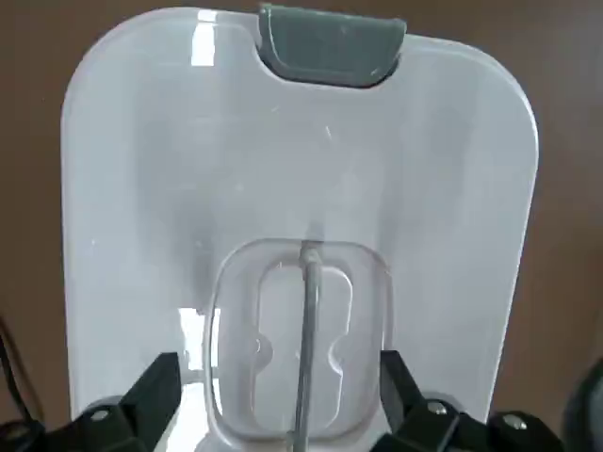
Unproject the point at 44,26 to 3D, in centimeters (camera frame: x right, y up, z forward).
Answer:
(-20.2, 15.7, 28.4)

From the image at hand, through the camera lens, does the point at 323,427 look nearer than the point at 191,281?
No

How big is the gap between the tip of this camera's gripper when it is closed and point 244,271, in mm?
44

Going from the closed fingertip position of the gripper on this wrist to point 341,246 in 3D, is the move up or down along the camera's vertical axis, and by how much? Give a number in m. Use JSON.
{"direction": "up", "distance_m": 0.045}

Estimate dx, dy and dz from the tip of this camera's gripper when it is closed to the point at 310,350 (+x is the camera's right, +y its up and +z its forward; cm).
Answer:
(1.3, -0.9, 3.4)

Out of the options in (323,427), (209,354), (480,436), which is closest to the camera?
(480,436)

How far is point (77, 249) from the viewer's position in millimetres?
163

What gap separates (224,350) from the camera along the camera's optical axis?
185mm

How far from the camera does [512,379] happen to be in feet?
1.303

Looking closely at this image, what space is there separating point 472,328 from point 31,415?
41.3 cm

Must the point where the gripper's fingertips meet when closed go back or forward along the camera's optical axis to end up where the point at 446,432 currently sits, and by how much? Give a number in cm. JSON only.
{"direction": "back", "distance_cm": 6.9}

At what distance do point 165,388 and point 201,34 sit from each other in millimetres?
140

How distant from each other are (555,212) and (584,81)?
0.122 m

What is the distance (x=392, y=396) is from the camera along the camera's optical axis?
117 mm

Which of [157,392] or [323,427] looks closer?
[157,392]

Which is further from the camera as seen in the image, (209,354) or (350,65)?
(209,354)

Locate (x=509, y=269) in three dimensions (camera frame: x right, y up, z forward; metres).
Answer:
(0.114, -0.023, 0.200)

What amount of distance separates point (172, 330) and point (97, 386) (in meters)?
0.045

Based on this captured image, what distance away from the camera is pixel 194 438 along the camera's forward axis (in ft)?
0.634

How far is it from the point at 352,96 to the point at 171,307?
5.13 inches

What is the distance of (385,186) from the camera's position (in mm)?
173

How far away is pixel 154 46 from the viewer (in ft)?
0.496

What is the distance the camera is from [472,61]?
16.6 cm

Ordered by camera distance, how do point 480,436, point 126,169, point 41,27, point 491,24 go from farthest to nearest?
point 491,24
point 41,27
point 126,169
point 480,436

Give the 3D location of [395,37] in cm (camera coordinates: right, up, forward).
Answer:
(4.0, 8.3, 15.7)

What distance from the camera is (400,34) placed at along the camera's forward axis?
0.157 meters

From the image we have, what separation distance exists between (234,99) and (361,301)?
116 millimetres
